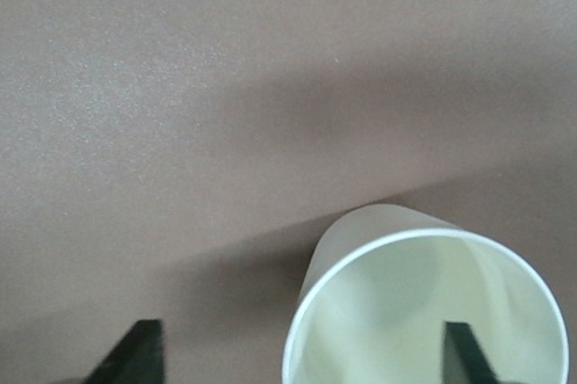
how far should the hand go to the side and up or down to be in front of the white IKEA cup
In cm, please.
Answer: right 3.4 centimeters / up 1.0 centimeters
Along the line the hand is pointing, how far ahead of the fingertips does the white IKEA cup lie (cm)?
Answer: approx. 5.5 centimeters
